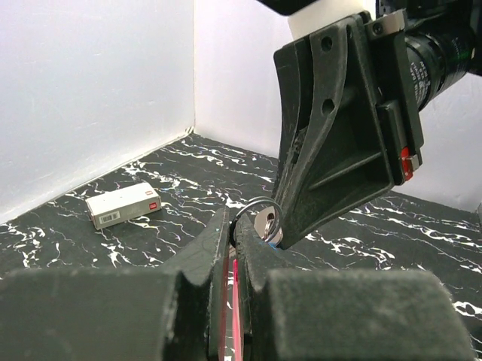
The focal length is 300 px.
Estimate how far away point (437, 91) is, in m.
0.203
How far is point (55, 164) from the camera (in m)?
0.570
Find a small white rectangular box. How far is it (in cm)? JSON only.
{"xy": [111, 208], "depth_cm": 48.4}
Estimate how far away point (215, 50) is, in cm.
78.1
